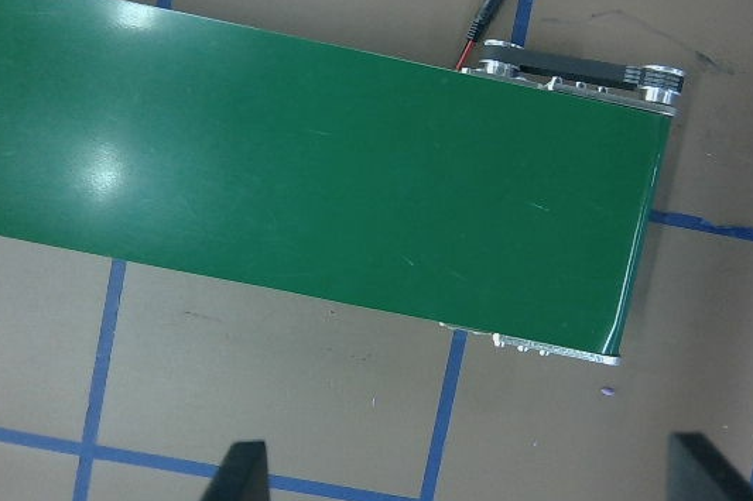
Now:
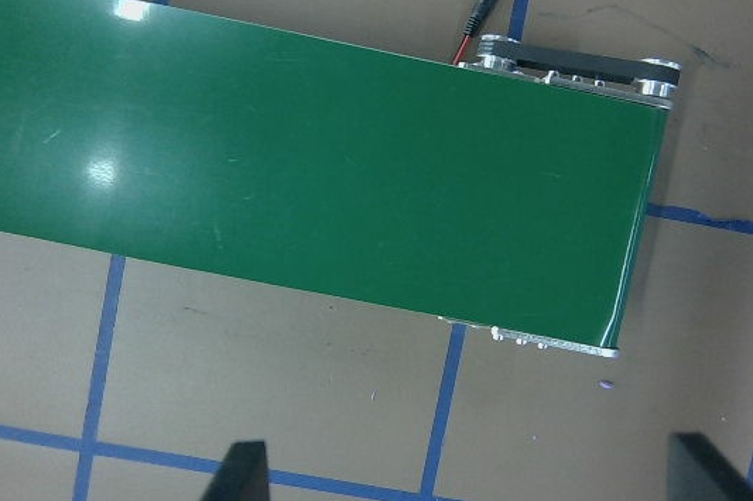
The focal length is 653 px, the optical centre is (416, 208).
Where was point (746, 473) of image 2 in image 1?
[748, 478]
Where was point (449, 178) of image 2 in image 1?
[452, 184]
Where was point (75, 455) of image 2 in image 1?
[75, 458]
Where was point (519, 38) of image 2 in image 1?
[522, 44]
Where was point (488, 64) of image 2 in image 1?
[490, 69]
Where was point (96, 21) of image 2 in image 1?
[95, 24]
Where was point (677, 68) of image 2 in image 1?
[681, 75]
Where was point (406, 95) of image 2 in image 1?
[408, 100]
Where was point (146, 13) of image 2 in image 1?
[147, 16]
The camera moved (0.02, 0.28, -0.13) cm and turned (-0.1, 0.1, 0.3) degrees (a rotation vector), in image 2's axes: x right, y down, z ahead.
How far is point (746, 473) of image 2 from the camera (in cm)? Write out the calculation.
In image 1: (748, 478)
Lens distortion: small
With the camera's turn undone = (748, 478) rotated by (0.1, -0.1, -0.3) degrees = (748, 475)
Parallax in x = 748 − 746 = 2 px, too small to triangulate
Depth ≈ 48.5 cm
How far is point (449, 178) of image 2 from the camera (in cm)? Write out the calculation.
In image 1: (452, 184)
Lens distortion: small
With the camera's turn undone = (452, 184) rotated by (0.1, -0.1, -0.3) degrees = (451, 183)
Parallax in y = 183 − 178 = 5 px, too small to triangulate
Depth ≈ 39.1 cm
